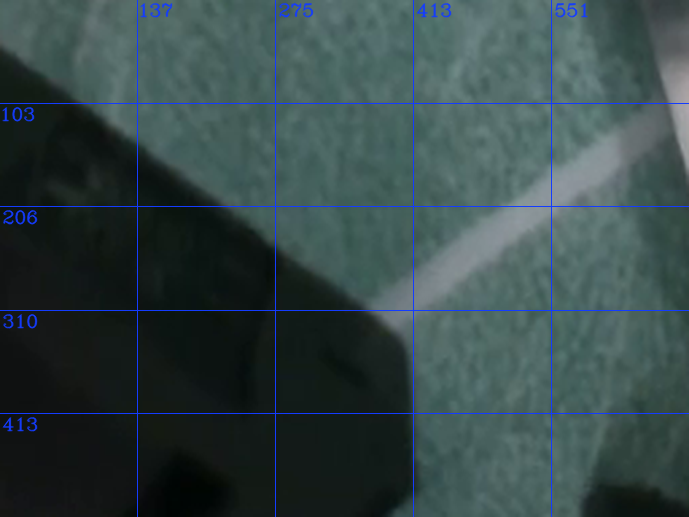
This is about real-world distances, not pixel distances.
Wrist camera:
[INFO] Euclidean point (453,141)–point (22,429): 34 millimetres
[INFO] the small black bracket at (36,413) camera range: 106 millimetres
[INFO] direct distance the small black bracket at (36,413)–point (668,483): 44 millimetres
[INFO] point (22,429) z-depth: 107 millimetres
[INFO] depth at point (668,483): 115 millimetres
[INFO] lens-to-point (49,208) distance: 96 millimetres
